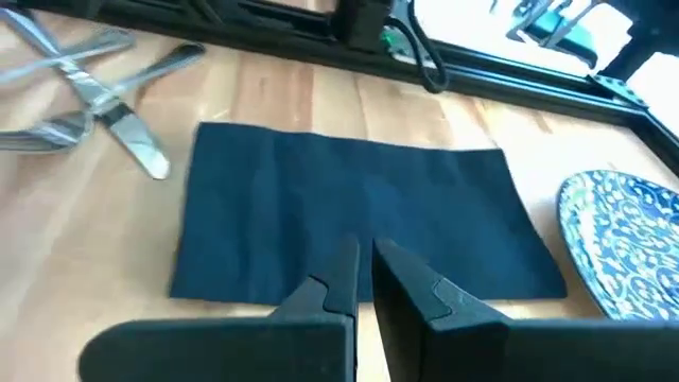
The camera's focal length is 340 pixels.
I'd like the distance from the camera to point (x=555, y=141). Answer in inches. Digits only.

14.0

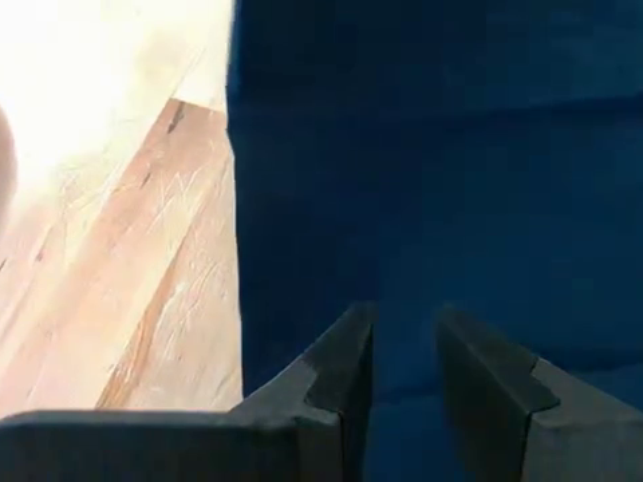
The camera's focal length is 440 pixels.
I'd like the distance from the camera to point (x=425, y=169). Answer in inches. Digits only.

7.7

